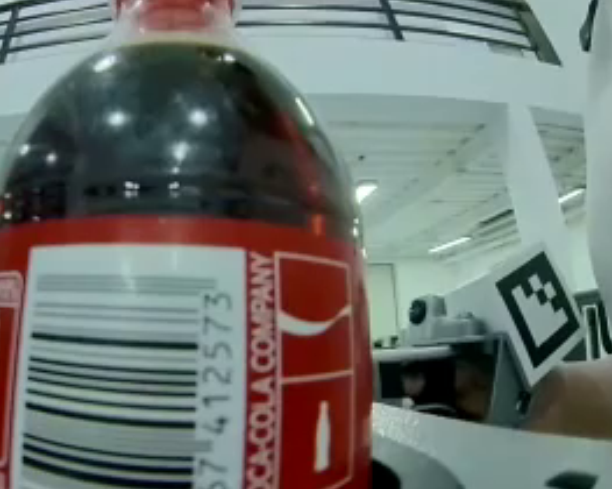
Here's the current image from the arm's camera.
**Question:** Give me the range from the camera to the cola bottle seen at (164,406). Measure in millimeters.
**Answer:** about 47 millimeters

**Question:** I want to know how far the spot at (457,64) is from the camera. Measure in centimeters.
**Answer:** about 235.8 centimeters

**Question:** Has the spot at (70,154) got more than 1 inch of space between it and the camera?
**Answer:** yes

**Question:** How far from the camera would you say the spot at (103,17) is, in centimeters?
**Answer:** about 196.1 centimeters

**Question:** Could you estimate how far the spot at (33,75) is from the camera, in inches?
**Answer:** about 67.3 inches

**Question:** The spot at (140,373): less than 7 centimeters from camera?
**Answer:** yes

